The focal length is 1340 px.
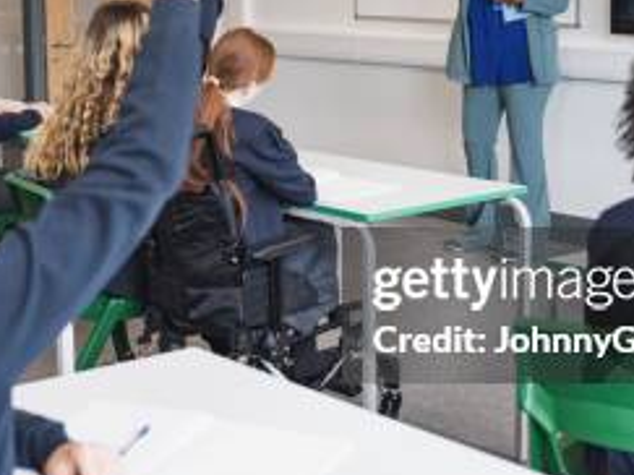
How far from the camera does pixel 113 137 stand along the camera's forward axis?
153 centimetres

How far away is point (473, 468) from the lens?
6.15ft

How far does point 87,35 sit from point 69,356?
89cm

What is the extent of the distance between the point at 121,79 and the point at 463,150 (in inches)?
141

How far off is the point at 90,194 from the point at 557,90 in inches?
206

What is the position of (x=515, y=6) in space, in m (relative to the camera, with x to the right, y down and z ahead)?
(0.88, -1.03, 6.03)

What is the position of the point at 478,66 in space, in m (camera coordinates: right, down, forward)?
(0.75, -0.79, 6.24)

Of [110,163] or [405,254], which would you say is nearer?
[110,163]

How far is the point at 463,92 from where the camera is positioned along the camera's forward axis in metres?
6.59

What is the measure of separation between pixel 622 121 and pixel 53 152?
162 cm

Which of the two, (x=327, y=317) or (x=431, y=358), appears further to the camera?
(x=431, y=358)

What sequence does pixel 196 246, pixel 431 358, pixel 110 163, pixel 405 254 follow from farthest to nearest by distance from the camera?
pixel 405 254
pixel 431 358
pixel 196 246
pixel 110 163

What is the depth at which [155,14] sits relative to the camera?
1548mm

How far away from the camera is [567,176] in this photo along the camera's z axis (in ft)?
21.5

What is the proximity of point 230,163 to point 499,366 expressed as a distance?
1731mm

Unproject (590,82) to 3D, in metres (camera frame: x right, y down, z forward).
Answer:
(1.27, -0.73, 6.33)

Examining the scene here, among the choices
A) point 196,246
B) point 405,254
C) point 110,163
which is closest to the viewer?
point 110,163

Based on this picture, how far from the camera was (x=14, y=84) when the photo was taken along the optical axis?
761cm

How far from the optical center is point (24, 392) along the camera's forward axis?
2.20 m

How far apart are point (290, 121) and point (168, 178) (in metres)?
6.47

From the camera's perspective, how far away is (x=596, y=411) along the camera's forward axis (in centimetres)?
230

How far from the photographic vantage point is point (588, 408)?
90.7 inches
